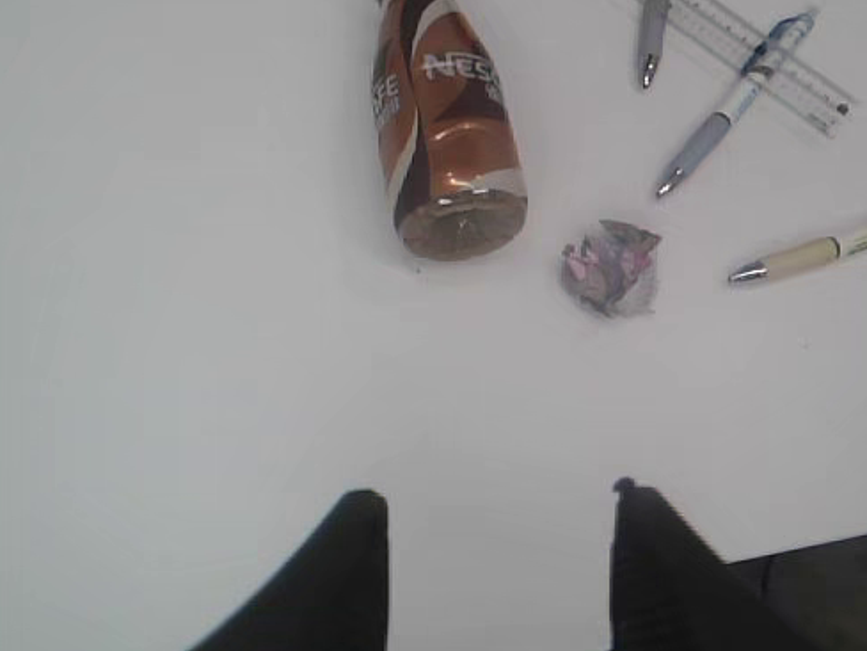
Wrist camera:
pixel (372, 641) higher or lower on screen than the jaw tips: Lower
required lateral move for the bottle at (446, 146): Left
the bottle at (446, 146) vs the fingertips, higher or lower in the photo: Higher
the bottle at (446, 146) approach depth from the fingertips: 24.6 cm
